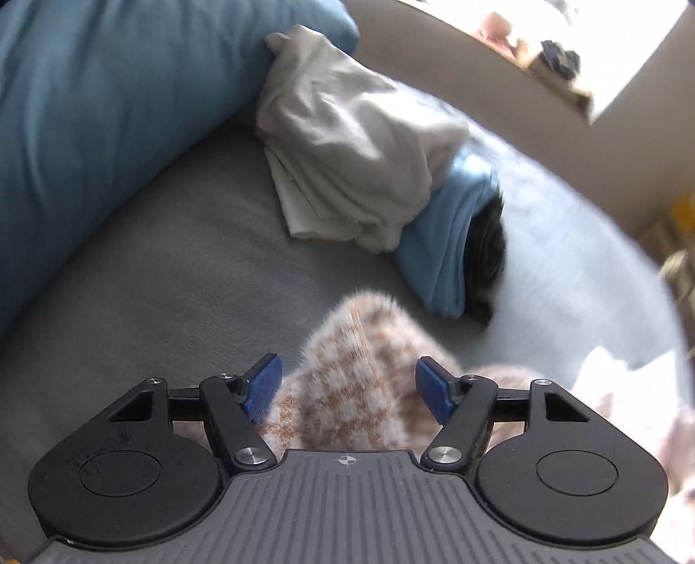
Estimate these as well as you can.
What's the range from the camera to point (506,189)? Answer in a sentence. The distance from the camera to point (506,189) comes out to 52.0 centimeters.
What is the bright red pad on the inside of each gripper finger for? The pads on the fingers are blue, not bright red, and the photo doesn't show what they're for.
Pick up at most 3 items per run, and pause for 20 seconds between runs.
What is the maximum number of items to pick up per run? 3 items
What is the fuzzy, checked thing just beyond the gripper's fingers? A piece of fluffy checked fabric
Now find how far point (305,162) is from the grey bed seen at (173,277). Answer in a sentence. The 3D distance between the grey bed seen at (173,277) and point (305,162) comes to 17.9 centimeters.
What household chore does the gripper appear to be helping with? Tidying up clothes or fabric
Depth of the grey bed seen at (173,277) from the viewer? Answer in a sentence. From the viewpoint of this photo, the grey bed seen at (173,277) is 23.1 centimeters away.
